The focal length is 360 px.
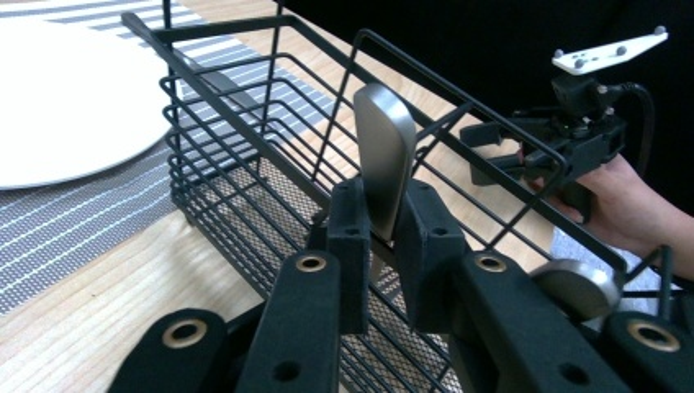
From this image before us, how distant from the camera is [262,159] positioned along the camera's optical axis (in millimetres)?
304

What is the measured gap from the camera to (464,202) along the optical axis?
0.345 meters

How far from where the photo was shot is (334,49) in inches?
7.19

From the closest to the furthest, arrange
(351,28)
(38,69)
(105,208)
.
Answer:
(105,208) < (38,69) < (351,28)

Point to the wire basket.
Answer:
(247,138)

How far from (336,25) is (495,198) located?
121.5cm

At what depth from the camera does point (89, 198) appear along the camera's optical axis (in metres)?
0.233

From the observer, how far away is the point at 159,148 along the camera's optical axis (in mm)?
279

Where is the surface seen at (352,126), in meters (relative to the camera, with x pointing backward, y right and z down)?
(-0.375, 0.006, -0.074)

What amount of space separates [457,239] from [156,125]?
0.269 meters

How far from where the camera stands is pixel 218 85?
0.349 metres

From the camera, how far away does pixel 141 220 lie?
23.4cm

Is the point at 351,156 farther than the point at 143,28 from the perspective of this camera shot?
No

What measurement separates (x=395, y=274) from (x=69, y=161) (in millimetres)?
238

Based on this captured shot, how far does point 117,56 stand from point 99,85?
0.042 meters

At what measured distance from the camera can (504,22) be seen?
1.038m

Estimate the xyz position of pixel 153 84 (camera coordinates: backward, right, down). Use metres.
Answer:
(-0.309, -0.170, -0.098)

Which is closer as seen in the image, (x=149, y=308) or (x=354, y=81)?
(x=149, y=308)

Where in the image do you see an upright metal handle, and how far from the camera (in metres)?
(385, 156), 0.080 metres
